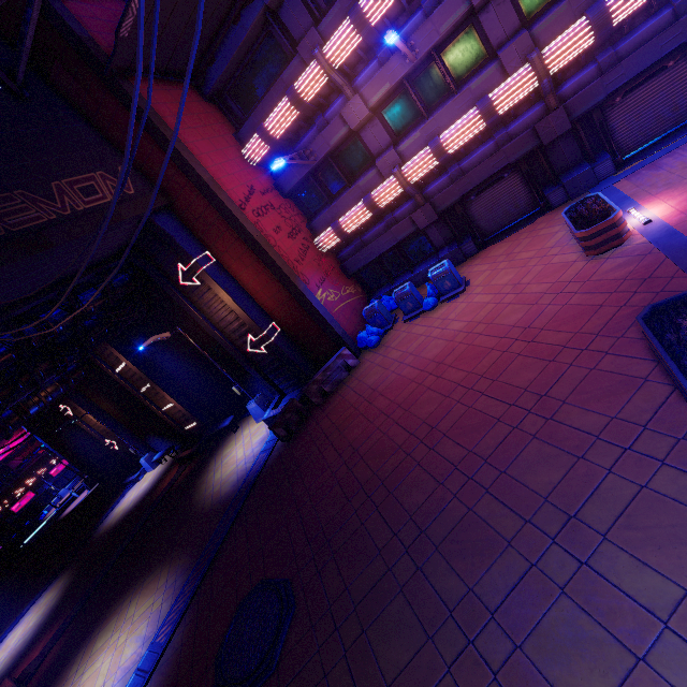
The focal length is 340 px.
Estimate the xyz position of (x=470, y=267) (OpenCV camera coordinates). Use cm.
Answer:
(518, -308, 1398)

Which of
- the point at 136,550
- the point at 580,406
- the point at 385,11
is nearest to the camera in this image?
the point at 580,406

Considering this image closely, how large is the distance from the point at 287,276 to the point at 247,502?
819 centimetres

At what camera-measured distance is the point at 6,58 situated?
1102 cm

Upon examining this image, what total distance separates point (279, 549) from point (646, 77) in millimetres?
17505

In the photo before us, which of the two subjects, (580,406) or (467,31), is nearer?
(580,406)

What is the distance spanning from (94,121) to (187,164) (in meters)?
3.74

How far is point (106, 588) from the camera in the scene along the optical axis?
544 inches

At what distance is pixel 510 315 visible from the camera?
9.66 meters

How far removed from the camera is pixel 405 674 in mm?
4812

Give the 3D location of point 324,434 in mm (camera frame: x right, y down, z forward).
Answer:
(-632, 3051, 11555)

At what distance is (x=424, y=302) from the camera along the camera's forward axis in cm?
1338

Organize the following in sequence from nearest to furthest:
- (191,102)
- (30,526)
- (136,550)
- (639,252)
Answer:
1. (639,252)
2. (191,102)
3. (136,550)
4. (30,526)

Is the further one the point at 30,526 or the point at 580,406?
the point at 30,526

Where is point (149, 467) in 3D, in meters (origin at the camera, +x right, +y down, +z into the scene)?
(-13.39, 8.57, 23.73)

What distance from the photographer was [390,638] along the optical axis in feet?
17.4

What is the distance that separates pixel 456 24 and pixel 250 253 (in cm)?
1012

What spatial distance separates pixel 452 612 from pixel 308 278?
12.0 m

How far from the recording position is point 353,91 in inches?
496

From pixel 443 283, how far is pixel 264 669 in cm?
1187

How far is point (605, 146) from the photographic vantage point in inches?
464

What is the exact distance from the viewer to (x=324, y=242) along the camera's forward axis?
1575 cm

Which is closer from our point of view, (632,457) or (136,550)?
(632,457)
